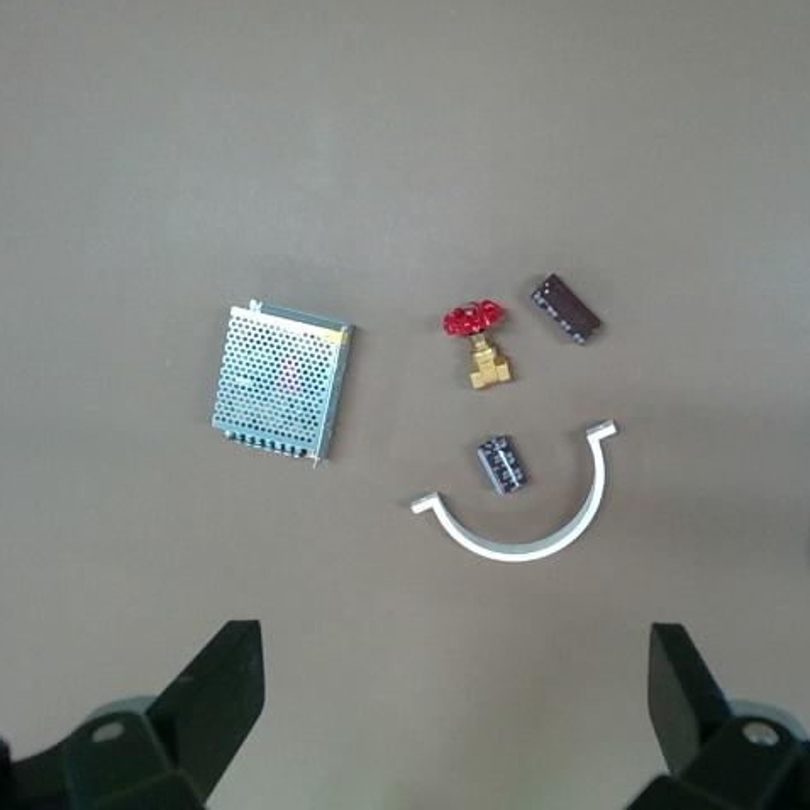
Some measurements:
the perforated metal power supply at pixel column 282, row 370 width: 11 cm.
the perforated metal power supply at pixel column 282, row 370 depth estimate: 58 cm.
